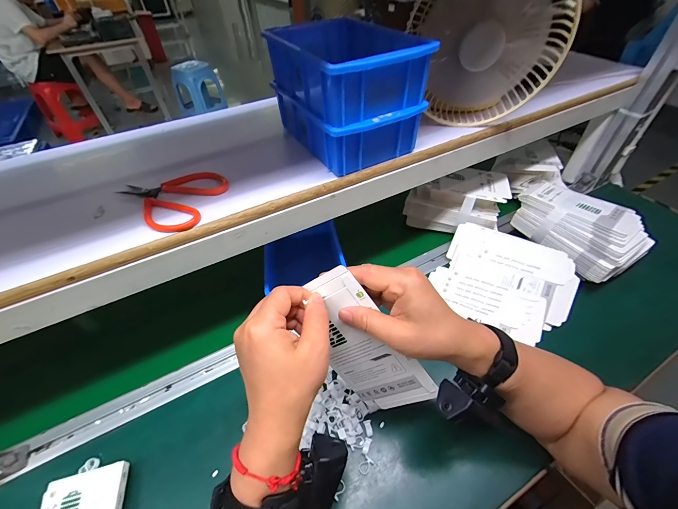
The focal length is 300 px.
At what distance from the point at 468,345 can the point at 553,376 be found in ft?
0.427

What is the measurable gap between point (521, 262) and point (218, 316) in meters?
0.705

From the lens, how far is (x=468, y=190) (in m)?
0.569

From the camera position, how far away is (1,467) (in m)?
0.359

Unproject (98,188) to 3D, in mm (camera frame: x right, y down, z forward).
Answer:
(-463, -127, 582)

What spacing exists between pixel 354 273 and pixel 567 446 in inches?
11.41

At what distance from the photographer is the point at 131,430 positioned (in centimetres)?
38.3

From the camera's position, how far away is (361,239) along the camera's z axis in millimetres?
681

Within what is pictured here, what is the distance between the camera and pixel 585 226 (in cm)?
49.7

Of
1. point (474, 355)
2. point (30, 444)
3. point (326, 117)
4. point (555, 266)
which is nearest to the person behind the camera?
point (474, 355)

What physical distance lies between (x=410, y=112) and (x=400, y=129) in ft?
0.078

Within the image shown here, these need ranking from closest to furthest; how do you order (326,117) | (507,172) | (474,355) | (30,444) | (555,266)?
(474,355)
(326,117)
(30,444)
(555,266)
(507,172)

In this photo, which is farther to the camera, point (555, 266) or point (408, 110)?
point (555, 266)

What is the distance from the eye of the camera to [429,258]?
0.589 m

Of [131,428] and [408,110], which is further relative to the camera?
[131,428]

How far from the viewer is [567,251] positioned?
0.514 metres

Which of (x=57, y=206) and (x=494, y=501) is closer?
(x=494, y=501)

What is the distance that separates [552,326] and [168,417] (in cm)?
56.6

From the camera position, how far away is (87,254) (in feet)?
1.921

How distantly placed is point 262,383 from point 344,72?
10.92 inches

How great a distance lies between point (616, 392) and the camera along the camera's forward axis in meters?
0.318

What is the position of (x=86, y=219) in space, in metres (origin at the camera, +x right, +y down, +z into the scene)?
(-0.479, -0.067, 0.575)

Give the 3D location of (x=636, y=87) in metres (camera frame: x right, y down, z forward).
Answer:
(0.555, -0.311, 0.563)
